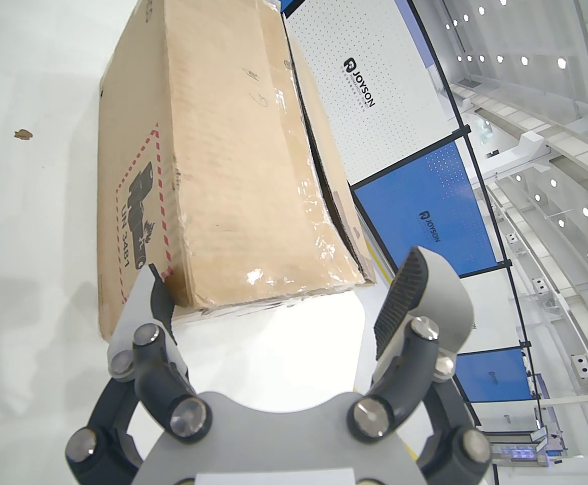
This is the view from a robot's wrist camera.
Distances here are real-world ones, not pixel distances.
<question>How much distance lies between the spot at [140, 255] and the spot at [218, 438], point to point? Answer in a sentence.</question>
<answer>Going straight from the spot at [140, 255] to the spot at [218, 438] covers 13.1 cm.</answer>
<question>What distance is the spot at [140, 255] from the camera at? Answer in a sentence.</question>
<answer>The image puts the spot at [140, 255] at a depth of 15.1 cm.</answer>
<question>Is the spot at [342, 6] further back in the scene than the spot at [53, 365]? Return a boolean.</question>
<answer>true</answer>
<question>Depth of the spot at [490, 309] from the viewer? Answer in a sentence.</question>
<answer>The depth of the spot at [490, 309] is 272.4 cm.</answer>
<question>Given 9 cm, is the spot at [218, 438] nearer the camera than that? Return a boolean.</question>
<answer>true</answer>
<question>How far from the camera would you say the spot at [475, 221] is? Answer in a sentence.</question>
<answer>Along the camera's viewing axis, the spot at [475, 221] is 226.9 cm out.</answer>
